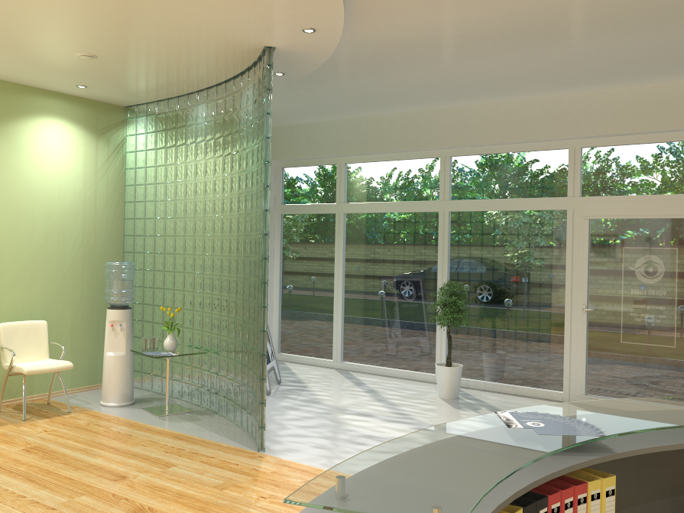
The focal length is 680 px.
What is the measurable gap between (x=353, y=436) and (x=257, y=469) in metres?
1.22

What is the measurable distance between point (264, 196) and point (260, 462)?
84.1 inches

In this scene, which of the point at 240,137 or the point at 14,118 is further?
the point at 14,118

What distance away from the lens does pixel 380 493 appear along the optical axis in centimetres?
155

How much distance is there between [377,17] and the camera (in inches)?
207

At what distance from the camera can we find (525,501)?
1928 millimetres

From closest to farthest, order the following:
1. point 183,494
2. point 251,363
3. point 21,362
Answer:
point 183,494 < point 251,363 < point 21,362

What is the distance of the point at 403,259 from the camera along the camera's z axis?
29.6ft

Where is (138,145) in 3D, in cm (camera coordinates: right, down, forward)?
(-240, -131, 803)

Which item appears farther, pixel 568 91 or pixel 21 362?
pixel 568 91

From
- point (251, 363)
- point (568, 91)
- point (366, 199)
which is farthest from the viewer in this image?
point (366, 199)

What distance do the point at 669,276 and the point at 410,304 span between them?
3.17 m

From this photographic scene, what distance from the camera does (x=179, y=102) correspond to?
7.53 metres

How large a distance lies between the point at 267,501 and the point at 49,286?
13.7 ft

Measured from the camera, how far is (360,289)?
9408mm

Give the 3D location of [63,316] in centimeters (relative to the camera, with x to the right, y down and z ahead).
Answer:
(-310, 67, 759)

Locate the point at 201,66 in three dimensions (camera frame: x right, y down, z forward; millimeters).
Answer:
(-1295, -1753, 6244)

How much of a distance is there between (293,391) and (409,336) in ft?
5.92

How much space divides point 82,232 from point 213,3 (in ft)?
13.2

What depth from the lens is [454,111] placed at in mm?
8428

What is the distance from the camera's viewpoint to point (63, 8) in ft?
15.8

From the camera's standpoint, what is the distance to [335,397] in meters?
7.76

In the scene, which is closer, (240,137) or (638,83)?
(240,137)
